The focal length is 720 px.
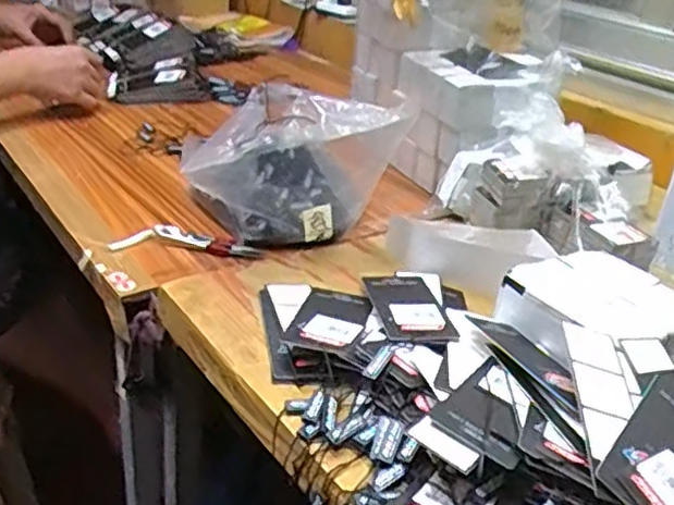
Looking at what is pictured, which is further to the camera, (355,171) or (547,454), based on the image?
(355,171)

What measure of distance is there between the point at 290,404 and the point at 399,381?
0.068m

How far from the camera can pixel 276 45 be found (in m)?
1.386

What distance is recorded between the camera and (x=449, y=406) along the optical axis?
398mm

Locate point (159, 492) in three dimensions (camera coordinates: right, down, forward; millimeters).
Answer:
(-165, 223, 671)

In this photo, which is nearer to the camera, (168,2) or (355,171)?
(355,171)

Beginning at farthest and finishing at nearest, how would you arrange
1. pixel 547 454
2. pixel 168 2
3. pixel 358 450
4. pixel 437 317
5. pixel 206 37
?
pixel 168 2 > pixel 206 37 > pixel 437 317 > pixel 358 450 > pixel 547 454

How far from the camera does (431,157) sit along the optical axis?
797 mm

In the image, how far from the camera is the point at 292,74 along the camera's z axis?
4.429 feet

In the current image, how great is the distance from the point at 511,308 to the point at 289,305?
16.1 centimetres

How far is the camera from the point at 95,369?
1.104 metres

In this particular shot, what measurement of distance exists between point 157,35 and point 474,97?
2.111ft

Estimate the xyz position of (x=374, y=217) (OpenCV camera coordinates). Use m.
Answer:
(0.037, -0.036, 0.727)

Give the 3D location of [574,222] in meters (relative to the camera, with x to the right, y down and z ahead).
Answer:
(0.204, -0.026, 0.622)

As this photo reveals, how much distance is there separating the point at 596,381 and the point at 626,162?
0.396m

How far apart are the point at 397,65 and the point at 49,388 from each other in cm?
70.1

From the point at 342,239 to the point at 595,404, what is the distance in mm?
312

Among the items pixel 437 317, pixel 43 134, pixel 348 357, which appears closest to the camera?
pixel 348 357

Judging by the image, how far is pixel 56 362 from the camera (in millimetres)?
1040

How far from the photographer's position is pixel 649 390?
0.428 metres

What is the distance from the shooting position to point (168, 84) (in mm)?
1041

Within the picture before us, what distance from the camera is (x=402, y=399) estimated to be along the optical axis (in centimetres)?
42.9

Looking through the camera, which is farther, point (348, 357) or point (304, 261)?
point (304, 261)
